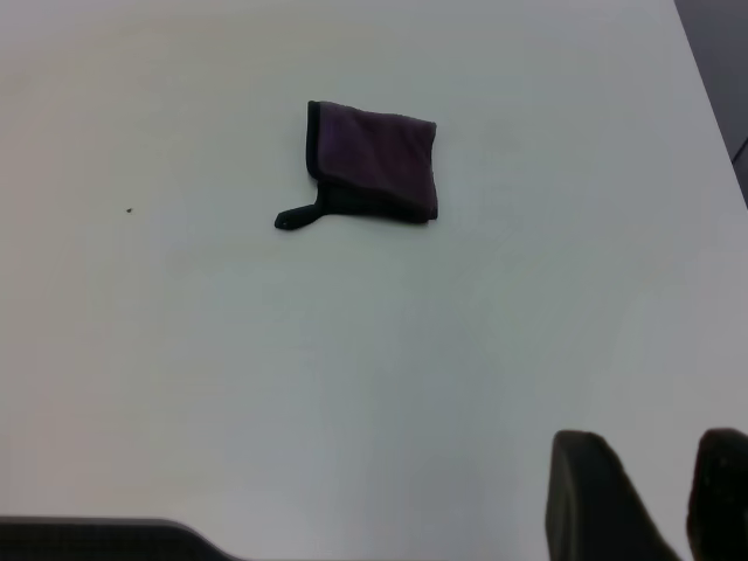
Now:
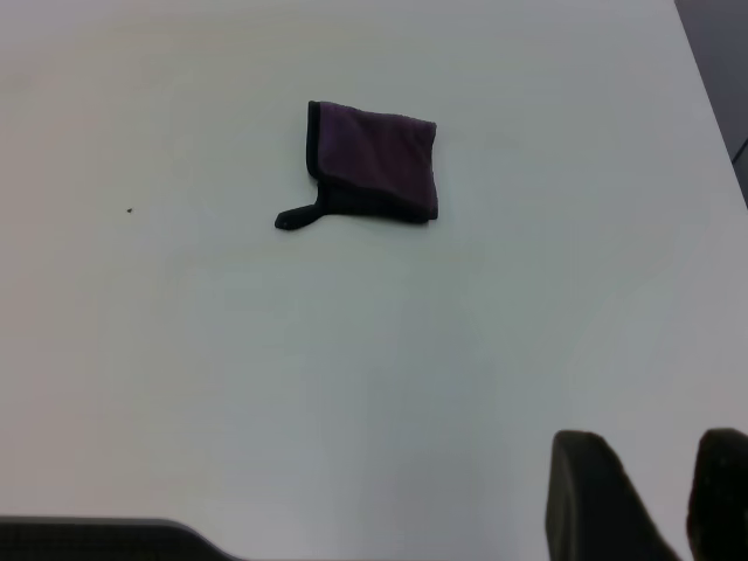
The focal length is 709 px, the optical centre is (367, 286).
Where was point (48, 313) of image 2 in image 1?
[47, 313]
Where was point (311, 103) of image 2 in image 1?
[311, 103]
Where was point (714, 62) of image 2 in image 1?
[714, 63]
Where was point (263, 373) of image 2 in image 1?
[263, 373]
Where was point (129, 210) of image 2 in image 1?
[128, 210]
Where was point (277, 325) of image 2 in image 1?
[277, 325]
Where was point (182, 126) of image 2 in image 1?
[182, 126]
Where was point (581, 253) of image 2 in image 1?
[581, 252]
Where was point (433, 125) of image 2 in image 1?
[432, 125]
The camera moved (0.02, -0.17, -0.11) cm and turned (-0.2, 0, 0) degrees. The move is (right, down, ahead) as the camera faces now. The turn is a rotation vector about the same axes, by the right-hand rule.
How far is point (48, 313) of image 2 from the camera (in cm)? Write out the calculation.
Match in image 1: (47, 313)
Lens distortion: small
Corrected for the turn = (47, 313) rotated by (0.2, 0, 0) degrees = (47, 311)
Disparity in y = 311 − 313 = -2 px, too small to triangulate
Depth by eye ≈ 52.4 cm
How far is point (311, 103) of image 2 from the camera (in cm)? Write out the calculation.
Match in image 1: (311, 103)
Lens distortion: small
Corrected for the turn = (311, 103) rotated by (0.2, 0, 0) degrees = (311, 100)
Disparity in y = 100 − 103 = -3 px, too small to triangulate
Depth by eye ≈ 62.1 cm
